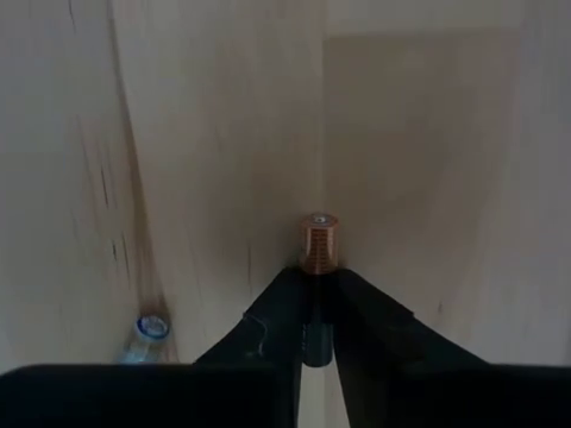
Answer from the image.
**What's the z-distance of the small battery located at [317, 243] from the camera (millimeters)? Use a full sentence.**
Seen from the camera, the small battery located at [317, 243] lies at a depth of 97 mm.

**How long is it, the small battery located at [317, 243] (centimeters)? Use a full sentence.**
The maximum extent of the small battery located at [317, 243] is roughly 1.6 cm.

